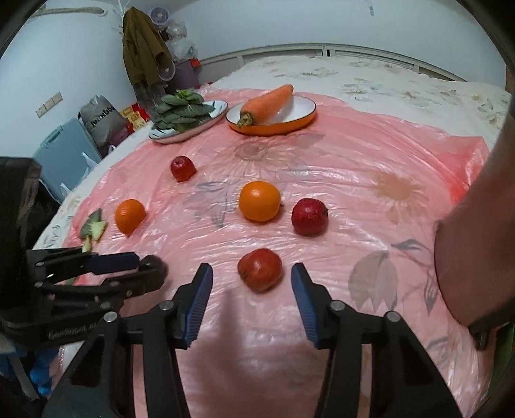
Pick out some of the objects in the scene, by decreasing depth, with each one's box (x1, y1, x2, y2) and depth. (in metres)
- gray plastic bag: [79, 95, 127, 150], 0.977 m
- white oval plate: [149, 100, 228, 144], 0.340 m
- green leafy vegetable: [186, 93, 204, 104], 0.339 m
- green leafy vegetable: [173, 104, 215, 118], 0.333 m
- white oval plate: [227, 95, 316, 126], 0.330 m
- green leafy vegetable: [162, 112, 196, 123], 0.324 m
- orange and white plate: [226, 95, 316, 136], 0.316 m
- green leafy vegetable: [156, 103, 173, 114], 0.316 m
- green leafy vegetable: [162, 95, 188, 106], 0.307 m
- orange carrot: [237, 85, 294, 128], 0.286 m
- dark red round fruit: [170, 156, 197, 182], 0.247 m
- green leafy vegetable: [79, 208, 101, 239], 0.228 m
- orange fruit: [115, 199, 146, 237], 0.204 m
- orange fruit: [239, 181, 281, 222], 0.179 m
- dark red round fruit: [291, 198, 329, 236], 0.160 m
- dark red round fruit: [237, 249, 283, 292], 0.135 m

